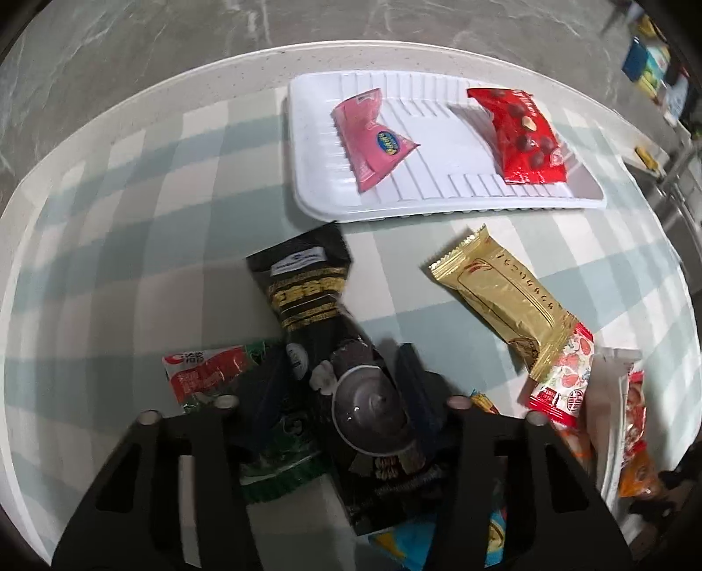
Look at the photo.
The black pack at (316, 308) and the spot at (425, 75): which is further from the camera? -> the spot at (425, 75)
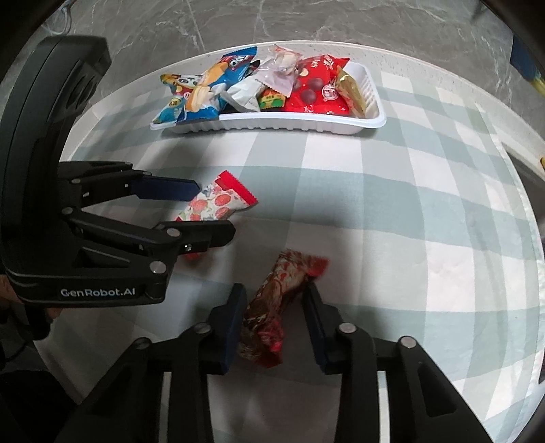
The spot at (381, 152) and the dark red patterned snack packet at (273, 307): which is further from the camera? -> the spot at (381, 152)
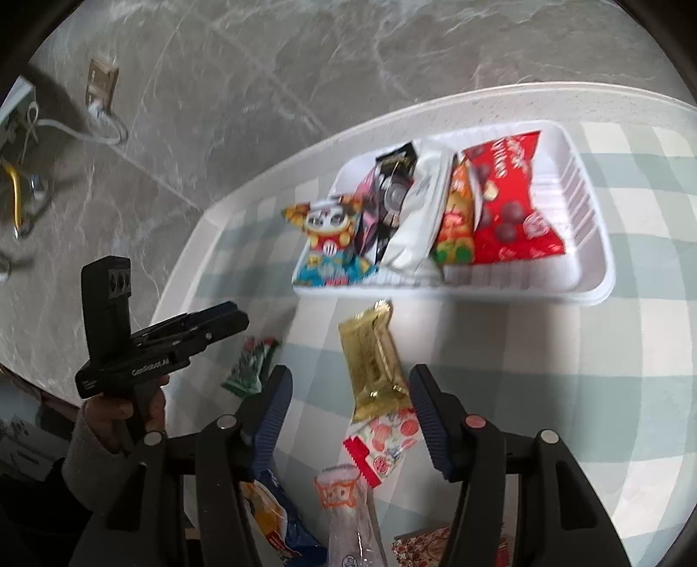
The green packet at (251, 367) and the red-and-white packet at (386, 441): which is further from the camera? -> the green packet
